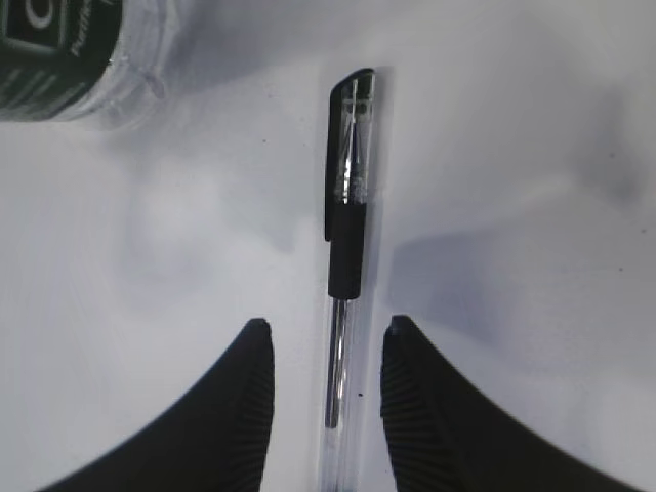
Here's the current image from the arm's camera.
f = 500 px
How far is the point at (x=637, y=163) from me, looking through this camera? 5.7 inches
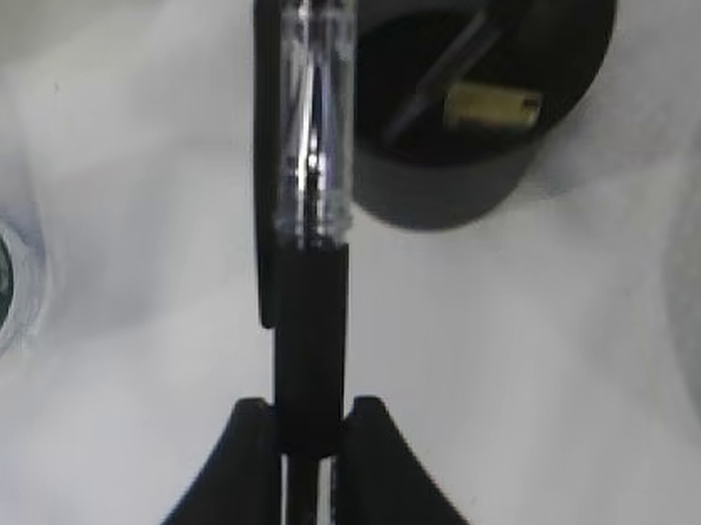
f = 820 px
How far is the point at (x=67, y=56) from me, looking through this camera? 12.6 inches
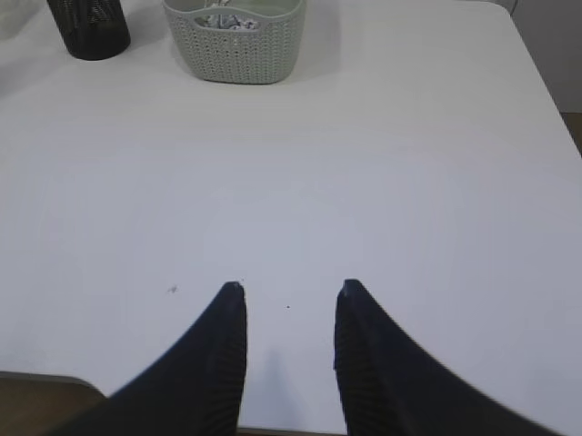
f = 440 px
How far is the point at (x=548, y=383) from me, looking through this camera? 12.6 inches
